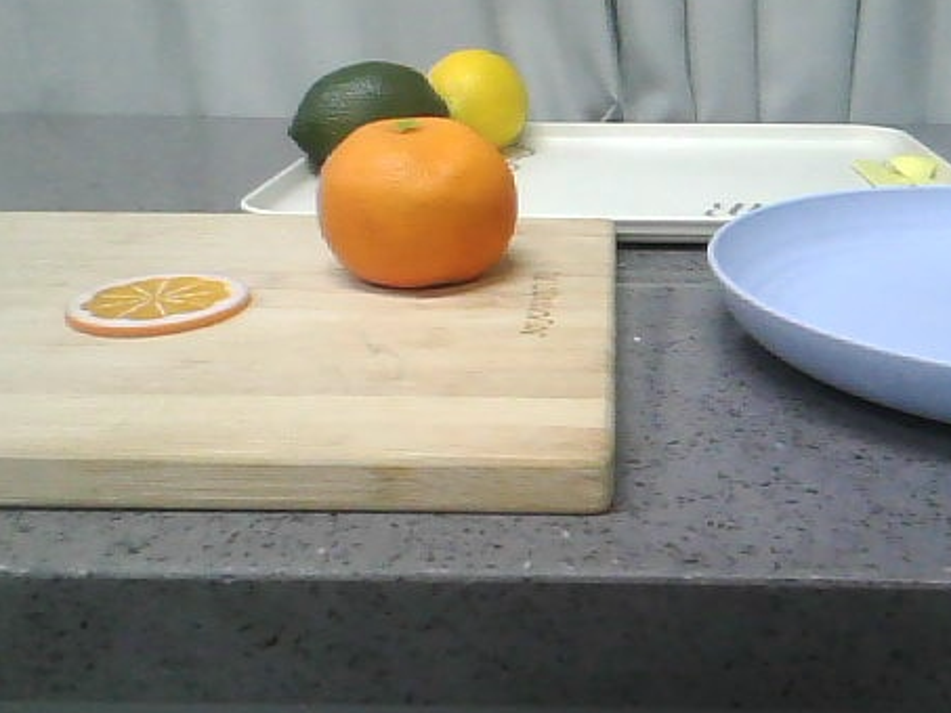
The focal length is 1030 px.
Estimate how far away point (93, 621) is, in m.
0.249
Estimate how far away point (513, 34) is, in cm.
83.9
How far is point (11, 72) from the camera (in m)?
0.825
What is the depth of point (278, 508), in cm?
26.5
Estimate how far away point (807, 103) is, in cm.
81.8
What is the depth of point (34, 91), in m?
0.829
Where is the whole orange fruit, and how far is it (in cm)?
(406, 204), 35.5 cm
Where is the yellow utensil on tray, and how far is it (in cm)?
(901, 170), 60.6 cm
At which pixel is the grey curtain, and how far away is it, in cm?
(36, 13), 80.2 cm
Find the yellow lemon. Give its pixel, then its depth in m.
(481, 91), 0.641 m
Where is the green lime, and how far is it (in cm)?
(345, 99), 58.6 cm
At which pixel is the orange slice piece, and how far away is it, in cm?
(177, 303), 36.3 cm
